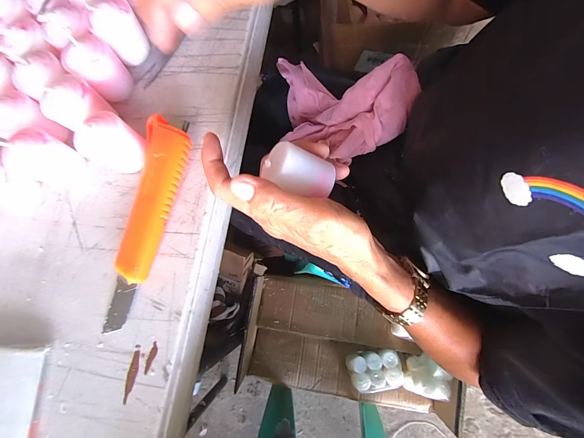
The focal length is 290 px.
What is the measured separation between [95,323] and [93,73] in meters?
0.198

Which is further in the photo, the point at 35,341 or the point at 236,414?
the point at 236,414

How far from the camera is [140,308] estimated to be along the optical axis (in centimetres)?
22.5

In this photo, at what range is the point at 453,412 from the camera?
22.36 inches

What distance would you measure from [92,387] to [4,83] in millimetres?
254

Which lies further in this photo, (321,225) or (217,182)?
(217,182)

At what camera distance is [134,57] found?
26.6 centimetres

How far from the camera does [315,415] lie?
87.5cm

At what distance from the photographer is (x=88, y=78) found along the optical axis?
23.4 centimetres

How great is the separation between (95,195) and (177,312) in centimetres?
12.6

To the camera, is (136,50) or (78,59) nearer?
(78,59)

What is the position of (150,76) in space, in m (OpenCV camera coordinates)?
(-0.132, -0.133, 0.270)

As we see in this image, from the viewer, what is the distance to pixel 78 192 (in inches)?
9.89

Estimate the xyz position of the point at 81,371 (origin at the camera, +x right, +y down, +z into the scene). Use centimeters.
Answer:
(-15.9, 11.5, 21.9)

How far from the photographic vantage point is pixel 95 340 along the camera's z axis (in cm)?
22.2

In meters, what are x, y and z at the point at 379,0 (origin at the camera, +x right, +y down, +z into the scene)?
(0.080, -0.201, 0.267)

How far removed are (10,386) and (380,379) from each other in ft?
2.088

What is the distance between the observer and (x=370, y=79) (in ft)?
1.134

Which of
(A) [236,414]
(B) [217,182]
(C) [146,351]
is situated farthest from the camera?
(A) [236,414]

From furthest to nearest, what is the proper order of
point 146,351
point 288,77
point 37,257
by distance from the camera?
point 288,77 > point 37,257 > point 146,351

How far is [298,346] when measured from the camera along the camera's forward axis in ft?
2.323

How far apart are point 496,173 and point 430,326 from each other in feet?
0.473

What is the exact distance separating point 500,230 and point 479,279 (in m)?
0.065
